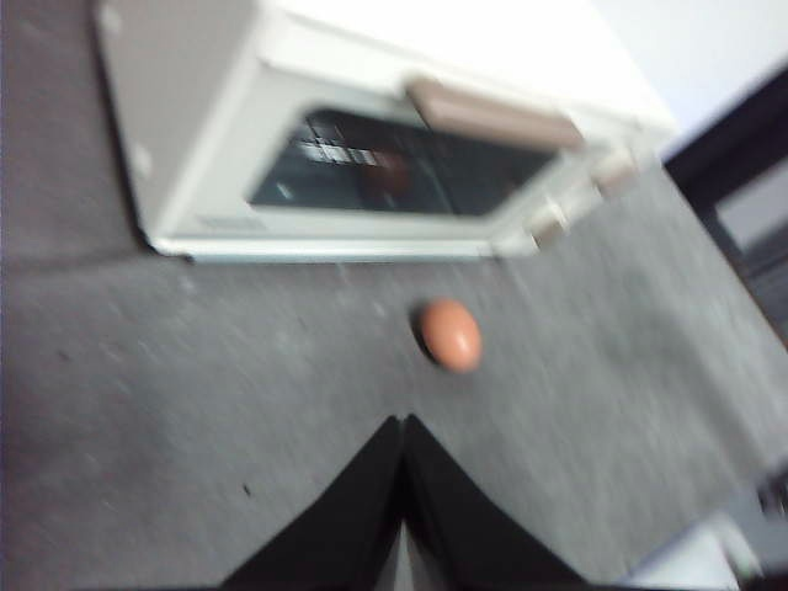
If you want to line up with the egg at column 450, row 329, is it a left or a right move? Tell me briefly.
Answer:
To line up with the egg at column 450, row 329, the gripper must shift right.
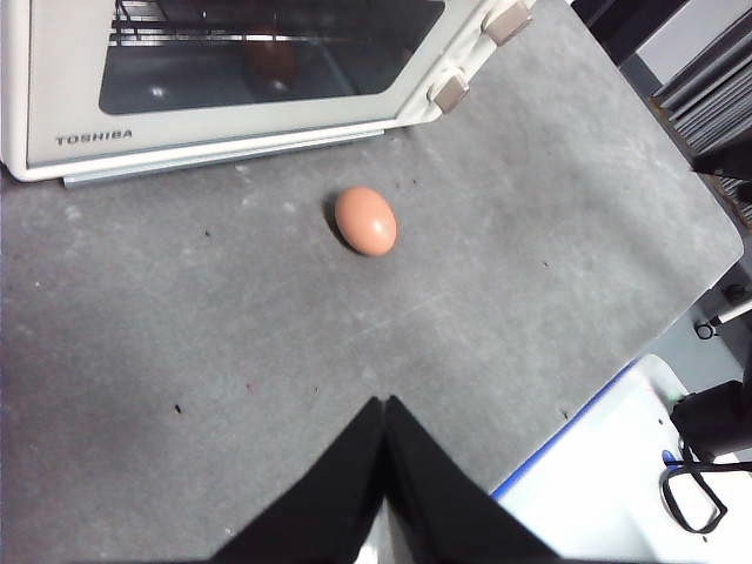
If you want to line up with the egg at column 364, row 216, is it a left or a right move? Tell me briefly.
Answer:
To line up with the egg at column 364, row 216, the gripper must shift left.
